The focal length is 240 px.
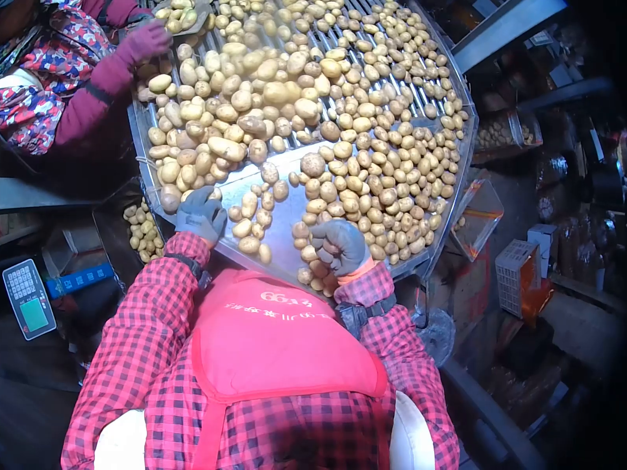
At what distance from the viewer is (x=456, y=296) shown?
1.454 meters

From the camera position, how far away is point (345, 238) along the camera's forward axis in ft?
1.267

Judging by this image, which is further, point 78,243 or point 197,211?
point 78,243

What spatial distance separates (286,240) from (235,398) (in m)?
0.454

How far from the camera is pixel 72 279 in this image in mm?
540

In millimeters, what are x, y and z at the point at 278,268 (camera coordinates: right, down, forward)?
(-89, 87, 607)

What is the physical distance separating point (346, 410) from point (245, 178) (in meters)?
0.534

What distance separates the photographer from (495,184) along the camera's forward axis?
4.735 feet

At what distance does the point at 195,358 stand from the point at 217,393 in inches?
2.09

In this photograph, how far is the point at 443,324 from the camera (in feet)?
4.211

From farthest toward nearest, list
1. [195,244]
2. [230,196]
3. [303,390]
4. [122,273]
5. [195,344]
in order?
[122,273] → [230,196] → [195,244] → [195,344] → [303,390]

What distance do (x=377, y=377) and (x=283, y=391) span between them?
0.404 feet

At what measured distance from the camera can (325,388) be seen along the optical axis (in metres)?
0.185

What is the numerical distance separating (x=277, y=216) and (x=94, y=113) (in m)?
0.526

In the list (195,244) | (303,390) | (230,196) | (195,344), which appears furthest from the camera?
(230,196)

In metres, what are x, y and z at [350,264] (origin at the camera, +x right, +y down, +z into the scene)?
(0.063, 0.048, 0.399)

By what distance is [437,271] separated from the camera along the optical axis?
4.724 feet

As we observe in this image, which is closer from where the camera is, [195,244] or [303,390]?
[303,390]

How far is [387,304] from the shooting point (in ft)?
1.302

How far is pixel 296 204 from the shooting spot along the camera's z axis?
0.594 meters

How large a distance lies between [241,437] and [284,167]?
0.538 m

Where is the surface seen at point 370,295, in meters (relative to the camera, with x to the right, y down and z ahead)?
(0.097, 0.099, 0.388)
